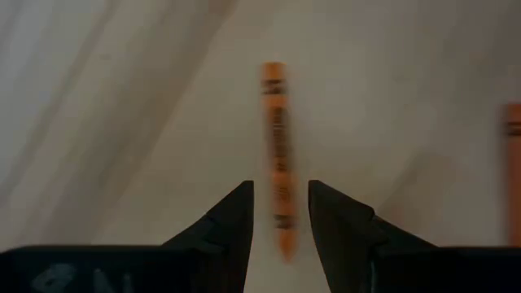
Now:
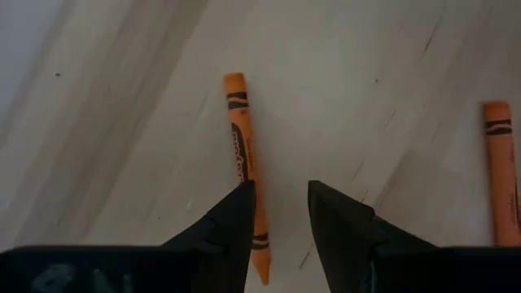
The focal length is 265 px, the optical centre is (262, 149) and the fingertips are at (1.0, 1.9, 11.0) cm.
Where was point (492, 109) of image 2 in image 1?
[515, 110]
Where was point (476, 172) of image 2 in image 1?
[494, 172]
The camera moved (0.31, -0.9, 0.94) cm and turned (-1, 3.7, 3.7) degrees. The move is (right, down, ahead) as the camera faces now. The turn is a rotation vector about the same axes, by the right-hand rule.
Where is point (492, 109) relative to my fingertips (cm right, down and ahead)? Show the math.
Match in image 1: (515, 110)
Lens distortion: small
With the camera's turn undone = (515, 110) rotated by (1, -3.7, -3.7) degrees = (482, 93)
Disparity in y = 93 - 109 = -16 px
Pixels from centre = 93 - 149 = -56 px
Depth = (focal length * move down - pixels from centre * move ahead) / disparity = (265 * (-0.9) - (-56) * 0.94) / (-16) = (-238.5 - (-52.64)) / (-16) = -185.86 / (-16) = 11.6 cm
Right of the camera ≈ 10.3 cm
Down from the camera ≈ -1.8 cm
From the fingertips = (right, down, depth) - fingertips = (10.3, -1.8, 11.6) - (1.0, 1.9, 11.0) = (9.3, -3.7, 0.6) cm
Between the fingers? no
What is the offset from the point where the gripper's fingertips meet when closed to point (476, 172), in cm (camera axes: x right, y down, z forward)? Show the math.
Match in image 1: (494, 172)
Lens distortion: small
With the camera's turn undone = (494, 172) rotated by (1, -3.7, -3.7) degrees = (466, 153)
Disparity in y = 153 - 172 = -19 px
Pixels from centre = 153 - 149 = 4 px
Depth = (focal length * move down - pixels from centre * move ahead) / disparity = (265 * (-0.9) - 4 * 0.94) / (-19) = (-238.5 - 3.76) / (-19) = -242.26 / (-19) = 12.8 cm
Right of the camera ≈ 10.5 cm
Down from the camera ≈ 1.2 cm
From the fingertips = (right, down, depth) - fingertips = (10.5, 1.2, 12.8) - (1.0, 1.9, 11.0) = (9.5, -0.7, 1.8) cm
Between the fingers? no
